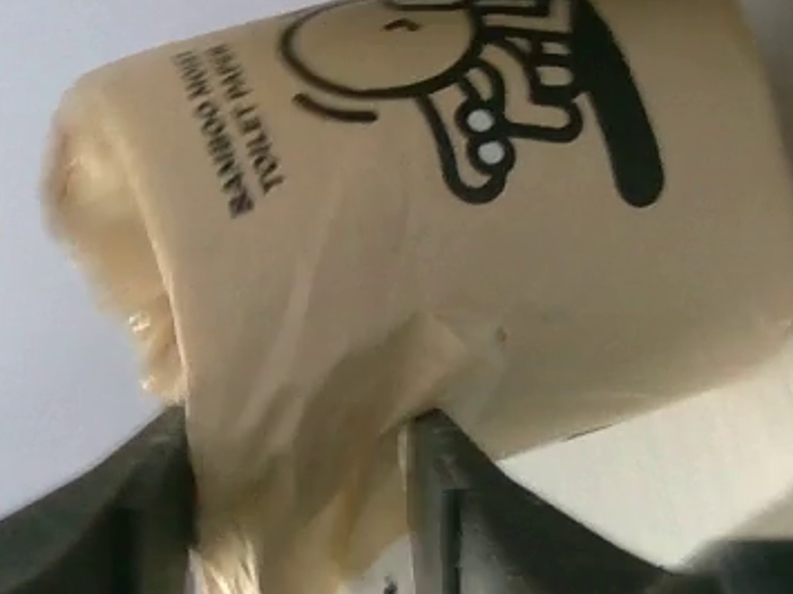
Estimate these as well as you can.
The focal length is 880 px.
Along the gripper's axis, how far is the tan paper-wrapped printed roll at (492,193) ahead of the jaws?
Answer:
0.4 inches
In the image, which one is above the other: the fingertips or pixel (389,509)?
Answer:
the fingertips
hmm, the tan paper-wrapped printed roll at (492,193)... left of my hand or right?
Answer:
right
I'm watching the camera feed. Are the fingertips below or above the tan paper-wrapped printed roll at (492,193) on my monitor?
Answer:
below
